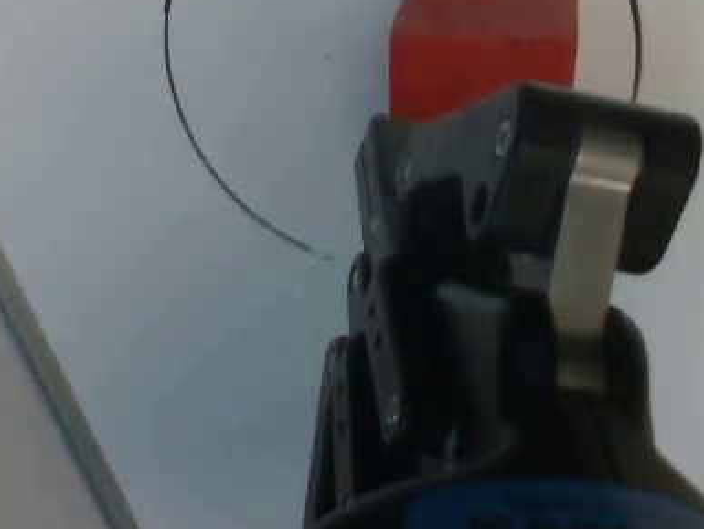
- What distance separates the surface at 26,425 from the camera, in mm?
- Approximately 483 mm.
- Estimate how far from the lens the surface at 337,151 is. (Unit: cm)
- Approximately 37.8 cm.
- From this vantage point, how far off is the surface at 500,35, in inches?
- Approximately 11.5 in.
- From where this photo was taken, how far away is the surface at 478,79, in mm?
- Approximately 296 mm.
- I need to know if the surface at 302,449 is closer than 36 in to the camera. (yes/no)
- Yes.
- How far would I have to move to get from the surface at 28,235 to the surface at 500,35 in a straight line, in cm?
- Approximately 21.3 cm.
